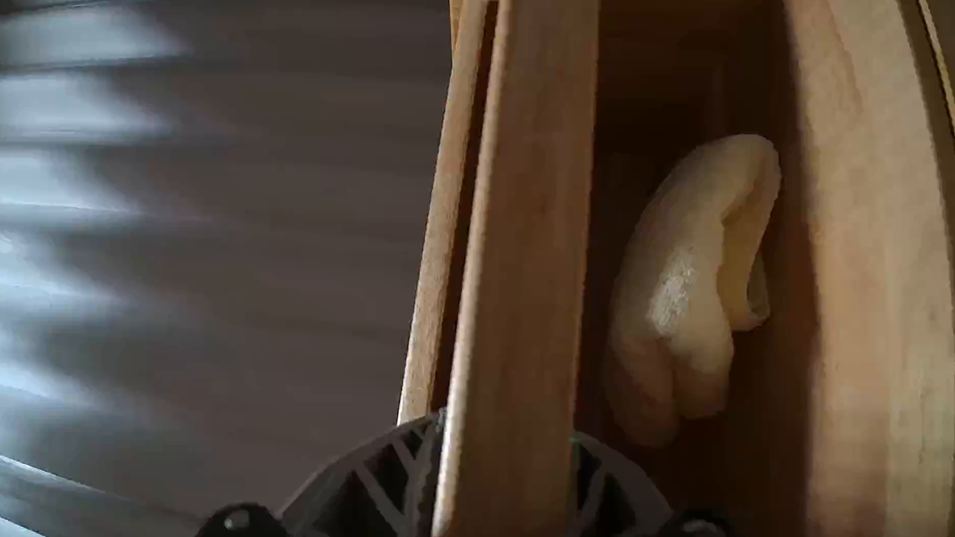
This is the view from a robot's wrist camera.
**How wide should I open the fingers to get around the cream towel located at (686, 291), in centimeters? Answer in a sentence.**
From the image, the width of the cream towel located at (686, 291) is estimated at 9.6 cm.

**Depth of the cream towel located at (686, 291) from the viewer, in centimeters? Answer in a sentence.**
The cream towel located at (686, 291) has a depth from the camera of 26.2 cm.

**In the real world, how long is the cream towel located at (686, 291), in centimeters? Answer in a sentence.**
Lengthwise, the cream towel located at (686, 291) comes in at around 21.0 cm.

